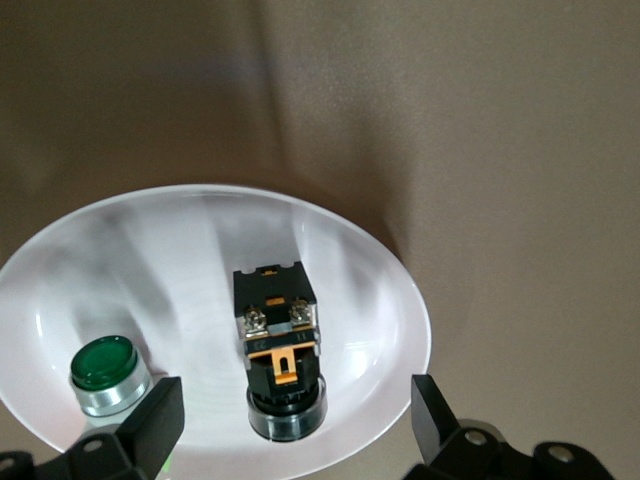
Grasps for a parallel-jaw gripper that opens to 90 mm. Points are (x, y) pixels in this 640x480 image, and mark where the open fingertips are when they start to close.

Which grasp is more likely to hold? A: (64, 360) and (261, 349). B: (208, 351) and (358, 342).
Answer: B

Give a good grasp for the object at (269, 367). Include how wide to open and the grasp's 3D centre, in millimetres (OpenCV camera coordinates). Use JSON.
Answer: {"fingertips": [[222, 343], [342, 334]], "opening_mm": 50, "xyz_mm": [-17, 41, 164]}

